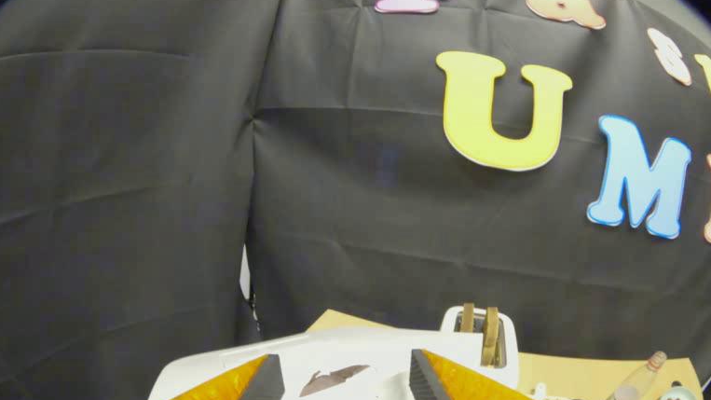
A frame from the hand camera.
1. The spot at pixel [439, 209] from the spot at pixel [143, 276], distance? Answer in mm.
Estimated: 787 millimetres.
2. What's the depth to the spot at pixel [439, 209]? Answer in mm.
Somewhere near 709 millimetres.
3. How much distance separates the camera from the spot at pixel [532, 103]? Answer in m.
Around 0.60 metres.
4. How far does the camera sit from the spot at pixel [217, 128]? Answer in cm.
Approximately 77 centimetres.
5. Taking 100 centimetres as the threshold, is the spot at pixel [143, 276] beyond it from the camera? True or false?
false
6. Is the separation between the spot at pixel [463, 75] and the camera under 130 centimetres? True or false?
true
